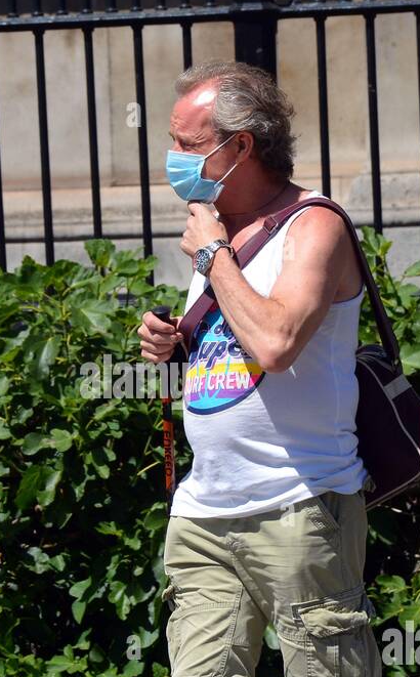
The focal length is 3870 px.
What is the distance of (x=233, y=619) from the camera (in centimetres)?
913

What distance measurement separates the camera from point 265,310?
8.74 metres

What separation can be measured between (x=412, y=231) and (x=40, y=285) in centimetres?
840

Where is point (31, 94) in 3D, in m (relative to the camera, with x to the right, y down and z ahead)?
(-0.97, -1.32, 20.99)

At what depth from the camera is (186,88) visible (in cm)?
943

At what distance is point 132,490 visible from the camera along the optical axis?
37.4 feet

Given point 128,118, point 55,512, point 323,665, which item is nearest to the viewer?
point 323,665

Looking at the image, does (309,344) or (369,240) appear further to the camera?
(369,240)

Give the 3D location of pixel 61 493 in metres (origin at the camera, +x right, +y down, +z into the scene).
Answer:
(-0.43, 0.45, 11.19)

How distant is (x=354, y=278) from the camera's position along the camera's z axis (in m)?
9.20

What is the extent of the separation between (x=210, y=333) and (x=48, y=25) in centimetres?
388

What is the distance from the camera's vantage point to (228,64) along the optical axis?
9490mm

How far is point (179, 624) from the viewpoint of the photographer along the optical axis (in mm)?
9260

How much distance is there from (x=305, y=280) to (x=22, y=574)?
269 centimetres

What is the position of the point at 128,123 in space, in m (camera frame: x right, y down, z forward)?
(-0.43, -1.14, 20.48)

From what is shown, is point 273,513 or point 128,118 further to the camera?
point 128,118

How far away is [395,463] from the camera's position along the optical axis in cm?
930

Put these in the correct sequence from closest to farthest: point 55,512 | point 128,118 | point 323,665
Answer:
point 323,665
point 55,512
point 128,118

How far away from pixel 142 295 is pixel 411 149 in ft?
28.8

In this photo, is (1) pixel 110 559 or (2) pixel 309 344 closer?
(2) pixel 309 344

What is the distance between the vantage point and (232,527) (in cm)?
910

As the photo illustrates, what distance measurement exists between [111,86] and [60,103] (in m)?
0.33

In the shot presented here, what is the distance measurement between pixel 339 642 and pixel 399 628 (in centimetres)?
243
